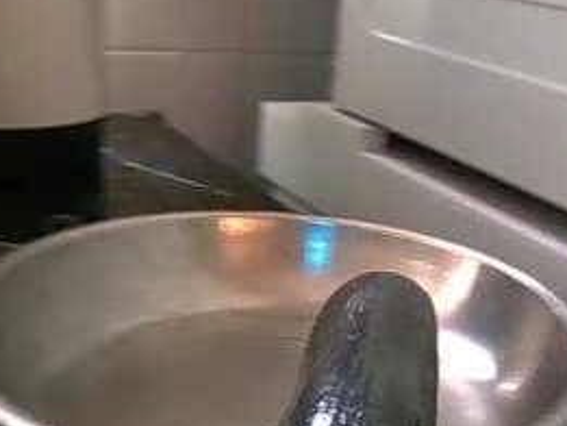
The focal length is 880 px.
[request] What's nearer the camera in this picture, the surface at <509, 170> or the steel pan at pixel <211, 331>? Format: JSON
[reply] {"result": "steel pan at pixel <211, 331>"}
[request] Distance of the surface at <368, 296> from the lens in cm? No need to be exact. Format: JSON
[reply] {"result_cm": 9}
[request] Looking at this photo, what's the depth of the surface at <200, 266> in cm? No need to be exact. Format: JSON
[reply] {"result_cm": 33}
